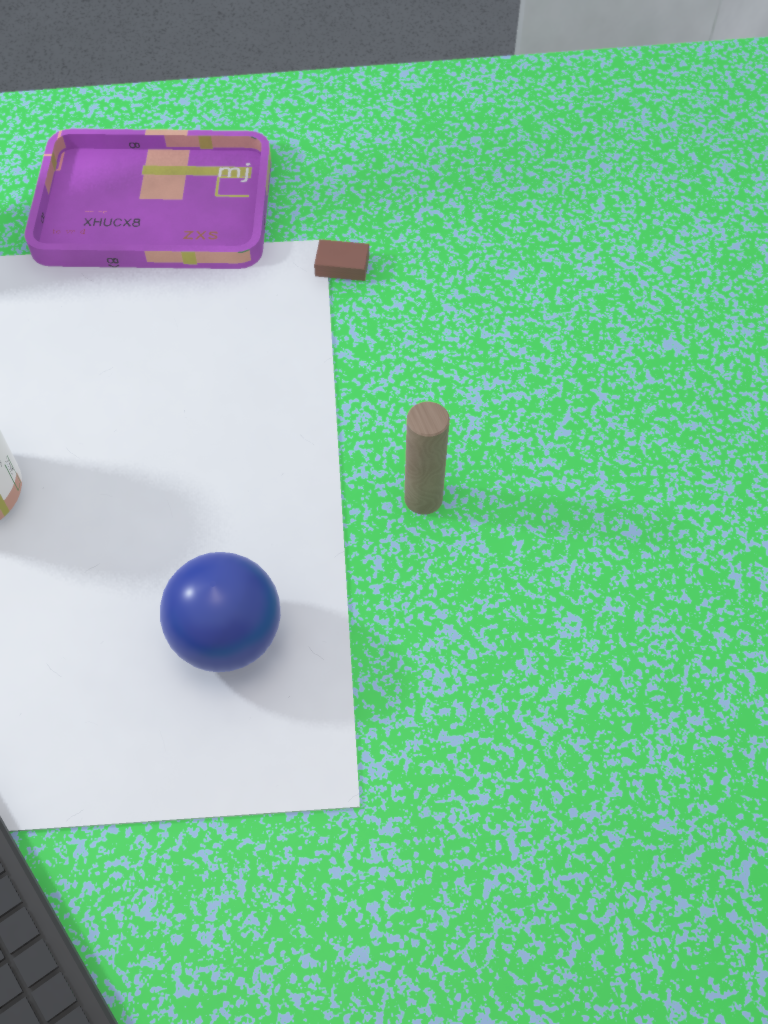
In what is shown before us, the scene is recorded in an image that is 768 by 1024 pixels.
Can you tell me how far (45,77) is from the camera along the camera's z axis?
6.539ft

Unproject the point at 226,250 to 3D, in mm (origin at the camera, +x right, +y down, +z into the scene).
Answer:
(-110, -183, 796)

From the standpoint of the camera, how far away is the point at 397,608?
67.3 centimetres

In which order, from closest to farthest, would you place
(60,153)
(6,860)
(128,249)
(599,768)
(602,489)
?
1. (6,860)
2. (599,768)
3. (602,489)
4. (128,249)
5. (60,153)

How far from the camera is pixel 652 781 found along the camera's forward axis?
0.619 m

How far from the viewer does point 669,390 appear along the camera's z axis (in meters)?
0.757

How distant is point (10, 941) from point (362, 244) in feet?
1.640

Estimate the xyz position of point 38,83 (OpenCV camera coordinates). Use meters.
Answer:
(-0.604, -0.749, 1.985)

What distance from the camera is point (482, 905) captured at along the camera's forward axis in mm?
585

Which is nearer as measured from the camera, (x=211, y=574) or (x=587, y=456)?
(x=211, y=574)

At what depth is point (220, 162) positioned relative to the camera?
2.827ft

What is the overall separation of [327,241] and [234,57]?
1382 mm

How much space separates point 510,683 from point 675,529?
0.487ft

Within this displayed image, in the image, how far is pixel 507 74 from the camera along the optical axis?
3.027 ft

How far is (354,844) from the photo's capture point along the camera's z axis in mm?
601

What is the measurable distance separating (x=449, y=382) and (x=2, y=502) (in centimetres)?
29.6
